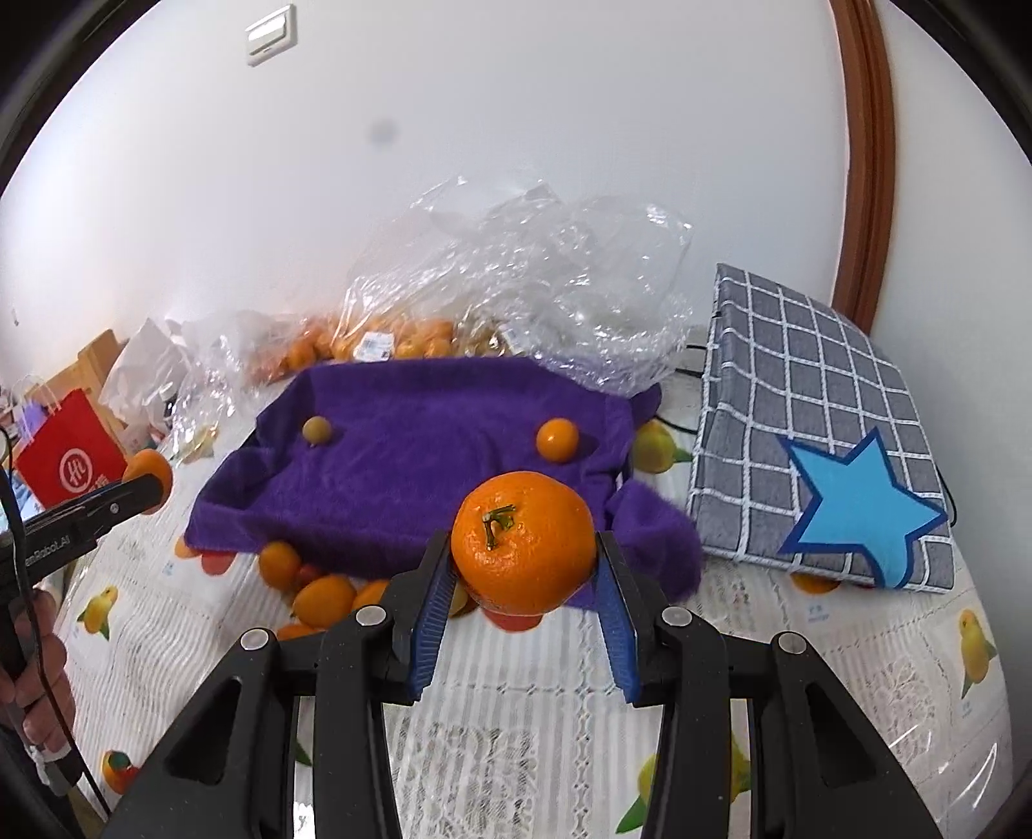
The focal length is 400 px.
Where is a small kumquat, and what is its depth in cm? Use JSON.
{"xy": [556, 439], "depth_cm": 28.4}
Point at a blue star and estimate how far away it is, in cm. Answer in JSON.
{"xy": [817, 457], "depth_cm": 24.8}
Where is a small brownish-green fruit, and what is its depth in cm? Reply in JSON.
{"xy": [318, 430], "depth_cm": 32.5}
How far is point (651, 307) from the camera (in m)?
0.32
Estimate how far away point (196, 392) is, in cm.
36.5
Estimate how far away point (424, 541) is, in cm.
21.0
